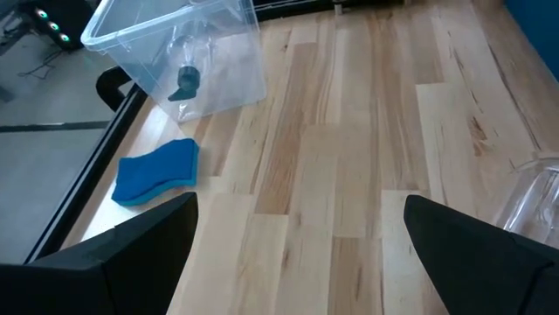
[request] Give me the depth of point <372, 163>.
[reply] ~297 millimeters
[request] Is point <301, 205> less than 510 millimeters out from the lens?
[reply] yes
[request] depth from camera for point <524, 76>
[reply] ~310 millimeters
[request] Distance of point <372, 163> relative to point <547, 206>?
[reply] ~143 millimeters
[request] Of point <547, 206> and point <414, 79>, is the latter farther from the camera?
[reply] yes
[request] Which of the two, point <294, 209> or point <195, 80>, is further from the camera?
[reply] point <195, 80>
